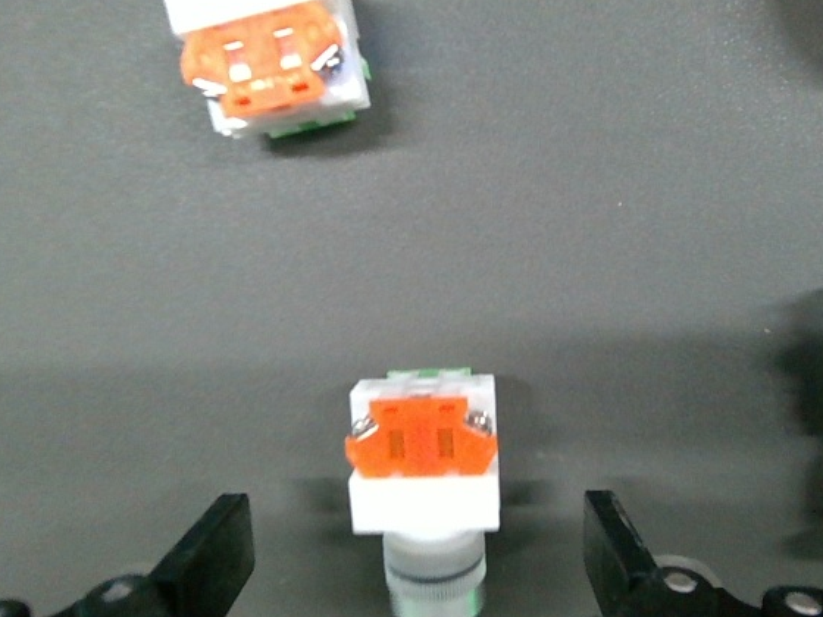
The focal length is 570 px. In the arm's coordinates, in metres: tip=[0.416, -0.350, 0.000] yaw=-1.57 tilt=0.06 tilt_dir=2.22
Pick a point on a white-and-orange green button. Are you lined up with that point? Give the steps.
White-and-orange green button: at (421, 492)
Where the gripper would land: (419, 530)
Offset right in the image: about 0.003 m
Offset up in the image: about 0.021 m
Image right, in the arm's axes = (cos(yaw), sin(yaw)) = (cos(-1.57), sin(-1.57)) = (0.001, -1.000)
Image up, in the arm's axes = (-sin(yaw), cos(yaw)) = (1.000, 0.001)
Move = offset right * image right + offset up * image up = 0.003 * (0.001, -1.000) + 0.021 * (1.000, 0.001) = (0.021, -0.003) m
Goal = tip + move = (0.416, -0.350) + (0.021, -0.003) = (0.437, -0.353) m
Distance to move = sqrt(0.021^2 + (-0.003)^2) = 0.021 m
Lined up (within 0.02 m)? 0.021 >= 0.02, so no
